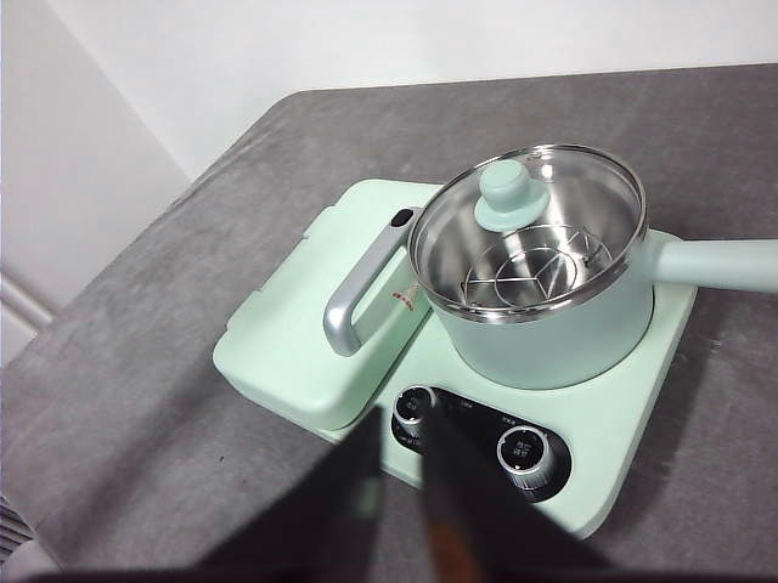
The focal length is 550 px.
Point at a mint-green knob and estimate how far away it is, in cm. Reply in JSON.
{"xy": [514, 199], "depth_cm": 33.8}
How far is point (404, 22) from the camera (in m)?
0.812
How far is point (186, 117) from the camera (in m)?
1.355
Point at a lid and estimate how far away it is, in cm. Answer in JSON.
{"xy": [552, 233], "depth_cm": 41.2}
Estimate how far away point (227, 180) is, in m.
0.922
